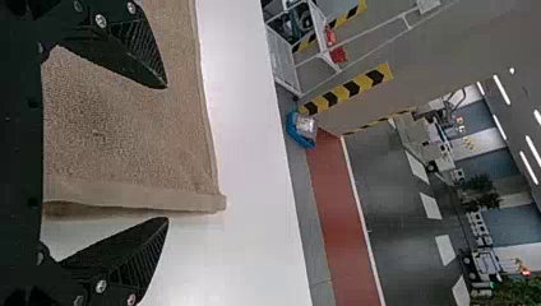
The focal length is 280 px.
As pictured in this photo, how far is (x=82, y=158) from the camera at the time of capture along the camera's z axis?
19.3 cm

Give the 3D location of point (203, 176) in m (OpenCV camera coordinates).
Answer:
(-0.072, 0.025, 0.281)

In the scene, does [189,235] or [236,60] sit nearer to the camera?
[189,235]

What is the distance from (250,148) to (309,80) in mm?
2164

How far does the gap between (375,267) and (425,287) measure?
172.3 centimetres

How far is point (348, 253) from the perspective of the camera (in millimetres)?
2331

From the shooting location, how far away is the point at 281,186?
1.289 ft

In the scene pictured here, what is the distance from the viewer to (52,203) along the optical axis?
0.589ft

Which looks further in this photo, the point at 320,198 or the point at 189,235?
the point at 320,198

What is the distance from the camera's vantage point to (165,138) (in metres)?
0.258

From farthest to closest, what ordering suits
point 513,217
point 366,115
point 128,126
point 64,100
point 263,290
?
point 513,217
point 366,115
point 263,290
point 128,126
point 64,100

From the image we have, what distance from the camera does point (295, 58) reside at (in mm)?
2545

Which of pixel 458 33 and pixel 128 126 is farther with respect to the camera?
pixel 458 33

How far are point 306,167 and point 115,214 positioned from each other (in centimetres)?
205.9

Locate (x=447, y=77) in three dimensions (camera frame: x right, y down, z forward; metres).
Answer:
(1.343, -0.582, 2.139)

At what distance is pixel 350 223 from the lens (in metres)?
2.546

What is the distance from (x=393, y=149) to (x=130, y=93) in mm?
5558

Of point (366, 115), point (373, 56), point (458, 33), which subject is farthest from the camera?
point (366, 115)

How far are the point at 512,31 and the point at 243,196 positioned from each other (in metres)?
2.258

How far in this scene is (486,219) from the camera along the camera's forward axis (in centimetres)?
1191.5

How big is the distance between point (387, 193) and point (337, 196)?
169.4 cm

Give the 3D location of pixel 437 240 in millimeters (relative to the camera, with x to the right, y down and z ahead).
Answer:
(3304, 1804, 5593)

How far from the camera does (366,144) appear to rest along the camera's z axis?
12.786 ft
